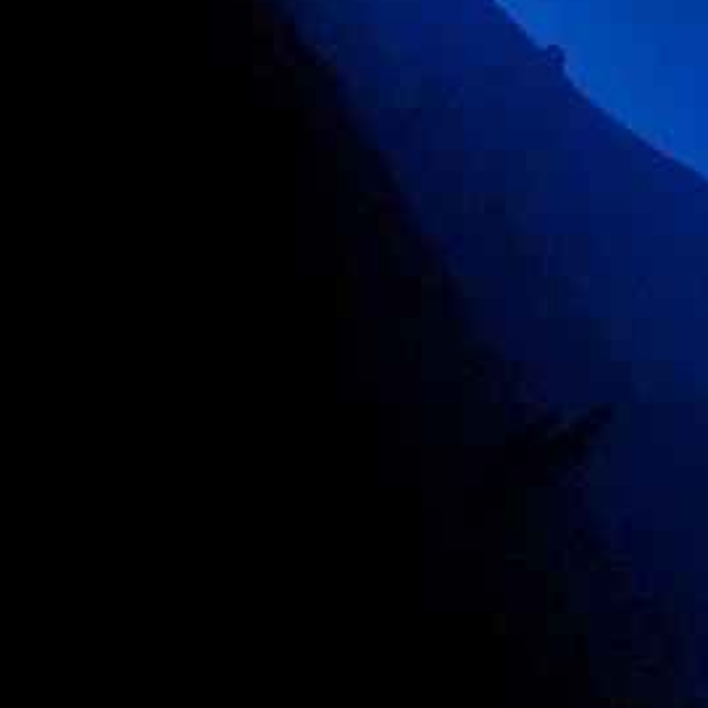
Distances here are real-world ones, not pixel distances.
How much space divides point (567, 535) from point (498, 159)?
46436 millimetres

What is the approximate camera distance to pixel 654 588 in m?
41.5

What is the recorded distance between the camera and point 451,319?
26.8 m

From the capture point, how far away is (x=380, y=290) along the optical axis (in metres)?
23.3

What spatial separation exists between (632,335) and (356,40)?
106ft

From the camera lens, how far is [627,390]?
55812 mm

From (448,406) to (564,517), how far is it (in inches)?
262

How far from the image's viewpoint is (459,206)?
5844 cm

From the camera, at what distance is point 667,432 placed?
54.4 m

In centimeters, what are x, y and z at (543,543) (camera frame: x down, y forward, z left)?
(598, 2628, -605)

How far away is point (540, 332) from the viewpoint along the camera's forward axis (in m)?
52.7

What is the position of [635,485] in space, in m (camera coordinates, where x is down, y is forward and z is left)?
(7.82, 48.49, -16.77)

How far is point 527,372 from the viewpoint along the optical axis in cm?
4865

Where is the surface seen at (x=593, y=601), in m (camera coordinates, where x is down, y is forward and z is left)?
(8.13, 27.23, -7.94)

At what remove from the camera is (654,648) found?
95.1 feet

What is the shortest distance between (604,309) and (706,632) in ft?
98.2
